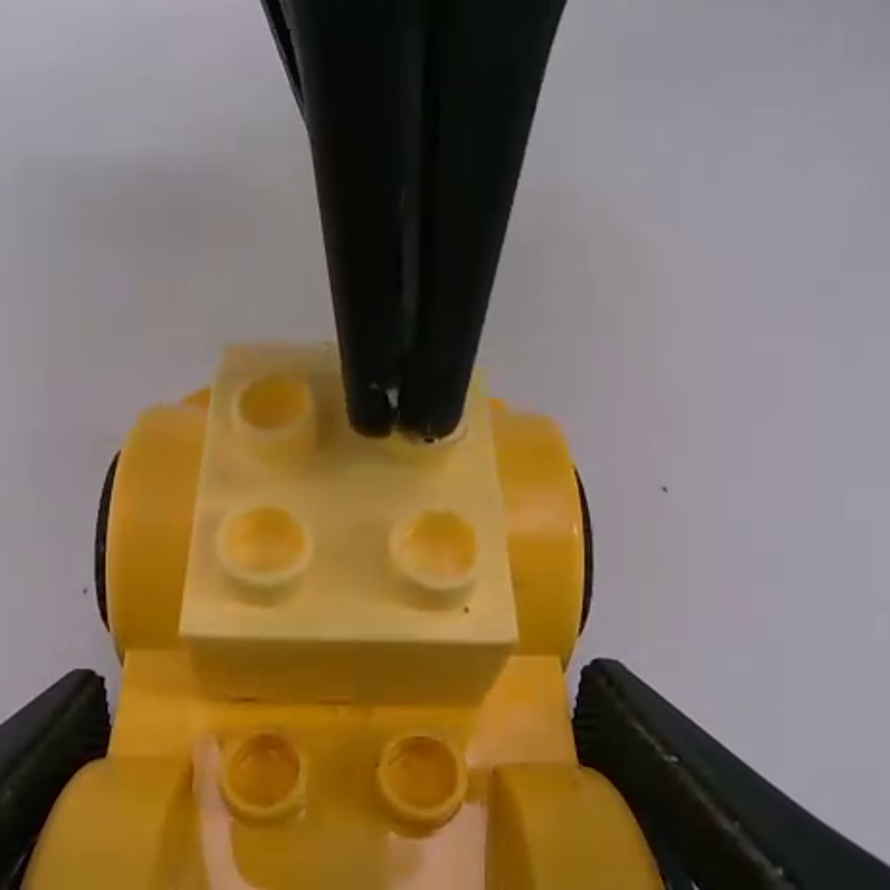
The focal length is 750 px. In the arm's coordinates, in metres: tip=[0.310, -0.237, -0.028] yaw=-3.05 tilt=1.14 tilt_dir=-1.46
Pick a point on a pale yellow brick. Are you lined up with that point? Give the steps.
Pale yellow brick: pixel (350, 571)
Going straight down, the gripper lands at: (341, 708)
Gap right in the picture ≈ 0.002 m
Gap up in the picture ≈ 0.002 m
Picture right, in the arm's axes = (cos(yaw), sin(yaw)) = (cos(-3.05), sin(-3.05)) = (-0.996, -0.091)
Picture up, in the arm's axes = (-sin(yaw), cos(yaw)) = (0.091, -0.996)
Move = gap right × picture right + gap up × picture up = 0.002 × (-0.996, -0.091) + 0.002 × (0.091, -0.996) = (-0.002, -0.002) m
Target = tip + move = (0.310, -0.237) + (-0.002, -0.002) = (0.308, -0.239) m
Distance to move = √((-0.002)² + (-0.002)²) = 0.003 m
Lined up (within 0.02 m)? 0.003 < 0.02, so yes
